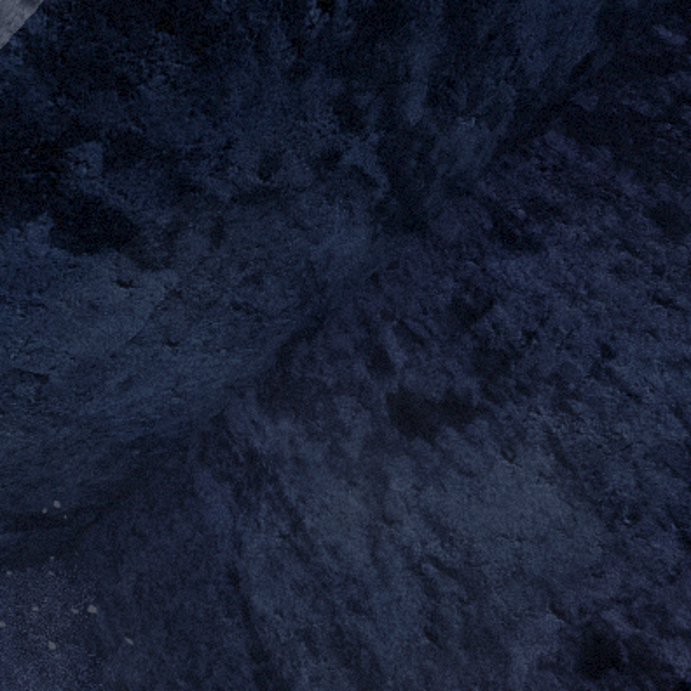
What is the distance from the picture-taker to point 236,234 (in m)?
2.40

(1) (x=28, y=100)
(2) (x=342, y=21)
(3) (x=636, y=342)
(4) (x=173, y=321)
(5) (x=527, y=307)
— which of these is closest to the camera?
(1) (x=28, y=100)

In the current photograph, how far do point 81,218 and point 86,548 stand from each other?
274 centimetres

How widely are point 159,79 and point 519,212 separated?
231cm

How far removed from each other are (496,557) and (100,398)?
2.12 m

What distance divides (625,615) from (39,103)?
2.97m

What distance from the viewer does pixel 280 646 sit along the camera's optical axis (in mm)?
3124

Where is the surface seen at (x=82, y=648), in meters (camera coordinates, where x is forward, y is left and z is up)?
(3.48, 1.71, -1.95)

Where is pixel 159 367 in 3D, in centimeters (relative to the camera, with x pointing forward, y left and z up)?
(277, 96, -11)

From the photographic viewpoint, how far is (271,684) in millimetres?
3087

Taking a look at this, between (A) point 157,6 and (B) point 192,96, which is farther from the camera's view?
(B) point 192,96

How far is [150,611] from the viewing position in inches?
134

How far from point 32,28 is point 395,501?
2.69 m

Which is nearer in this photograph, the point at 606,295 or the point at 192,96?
the point at 192,96

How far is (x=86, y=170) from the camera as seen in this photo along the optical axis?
5.54 feet

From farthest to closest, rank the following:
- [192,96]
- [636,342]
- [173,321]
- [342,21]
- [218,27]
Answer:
[636,342] > [173,321] > [342,21] > [192,96] > [218,27]

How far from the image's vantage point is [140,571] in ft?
11.5

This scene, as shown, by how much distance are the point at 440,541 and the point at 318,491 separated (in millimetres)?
717

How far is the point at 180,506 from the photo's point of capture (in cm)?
352

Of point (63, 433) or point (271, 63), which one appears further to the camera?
point (63, 433)

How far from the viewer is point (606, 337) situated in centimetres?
304

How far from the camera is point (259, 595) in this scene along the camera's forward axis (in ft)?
10.6

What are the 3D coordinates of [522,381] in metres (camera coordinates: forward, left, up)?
(3.10, -0.91, -0.18)
